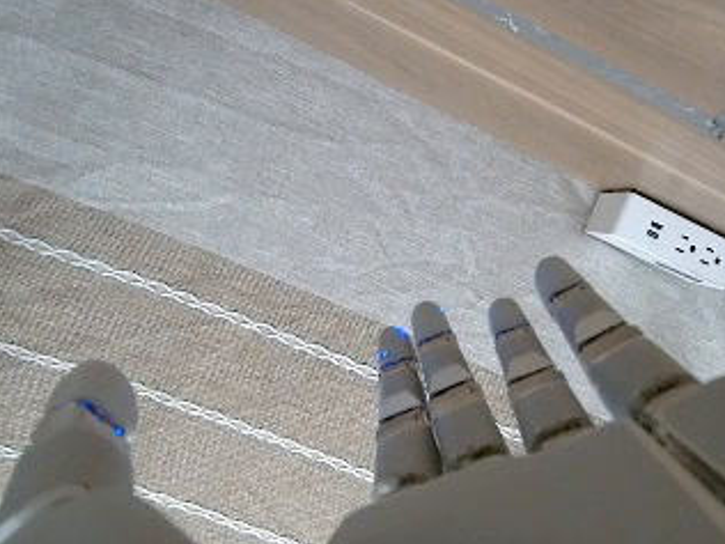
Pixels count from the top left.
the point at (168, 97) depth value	0.56 m
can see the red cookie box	false
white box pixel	(668, 246)
